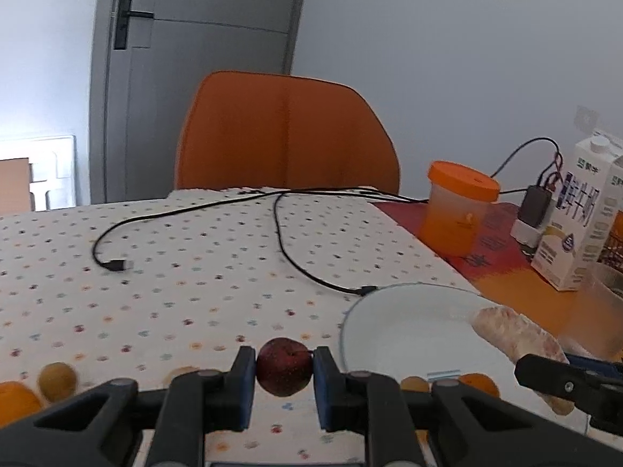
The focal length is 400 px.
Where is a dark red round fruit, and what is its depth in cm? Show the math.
Pixel: (283, 366)
Opposite edges: (284, 337), (284, 396)
Apparent size = 396 - 337 = 59 px
Real size ≈ 2.1 cm
Depth = focal length * real size / apparent size = 400 * 2.1 / 59 = 14.2 cm
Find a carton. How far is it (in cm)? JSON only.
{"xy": [595, 175], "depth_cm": 40.4}
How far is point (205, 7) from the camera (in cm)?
138.9
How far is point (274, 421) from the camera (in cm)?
24.5
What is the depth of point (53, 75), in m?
1.260
